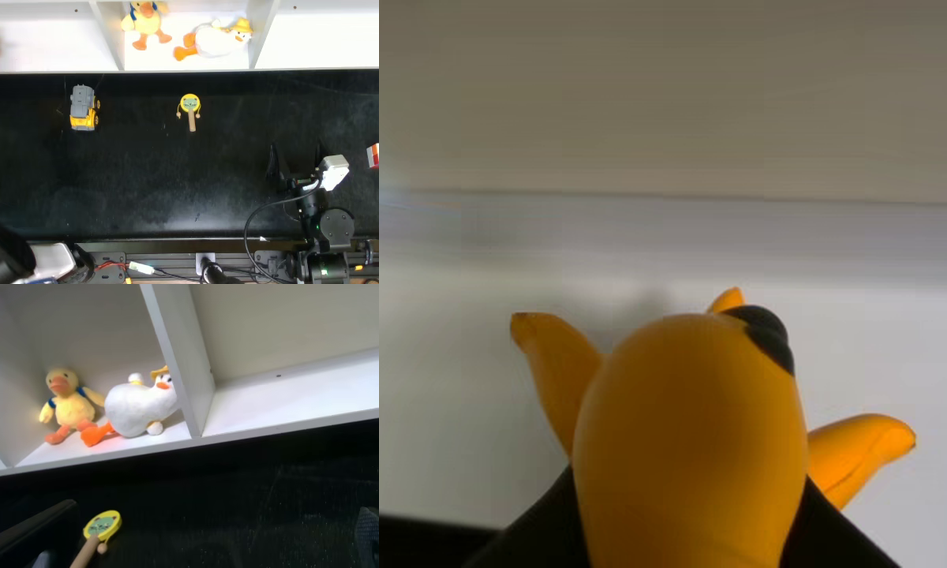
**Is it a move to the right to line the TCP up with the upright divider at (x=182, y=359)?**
no

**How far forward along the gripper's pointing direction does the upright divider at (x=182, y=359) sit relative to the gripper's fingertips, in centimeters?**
Approx. 23.2 cm.

